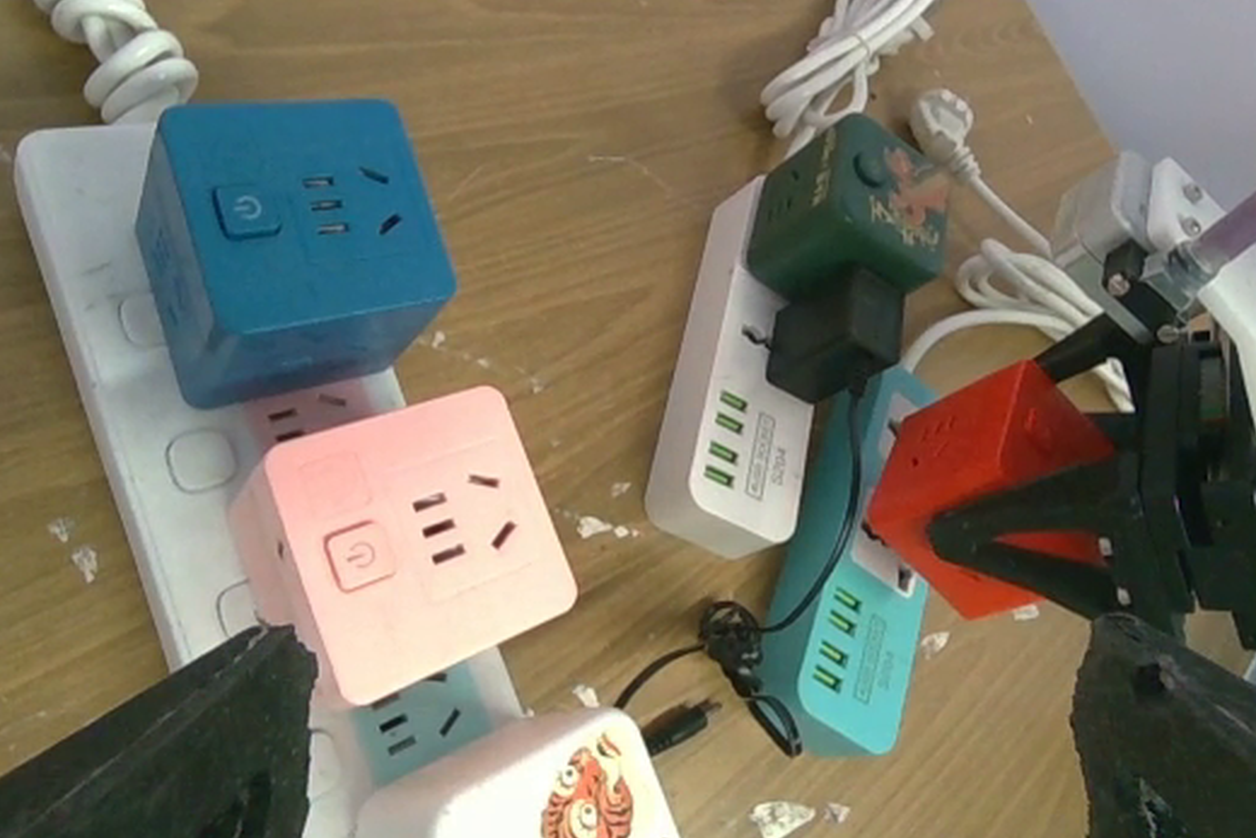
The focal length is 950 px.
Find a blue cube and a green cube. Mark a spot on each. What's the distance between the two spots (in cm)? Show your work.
Blue cube: pixel (293, 252), depth ≈ 22.3 cm
Green cube: pixel (858, 199), depth ≈ 34.6 cm
Difference across the image ≈ 15.9 cm
Depth difference = 34.6 − 22.3 = 12.3 cm
Straight-line distance = √(difference across the image² + depth difference²) = √(15.9² + 12.3²) = 20.1 cm
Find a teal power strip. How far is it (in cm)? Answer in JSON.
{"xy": [841, 662], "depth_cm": 34.1}
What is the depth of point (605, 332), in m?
0.375
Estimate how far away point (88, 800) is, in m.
0.062
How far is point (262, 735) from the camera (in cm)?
8.5
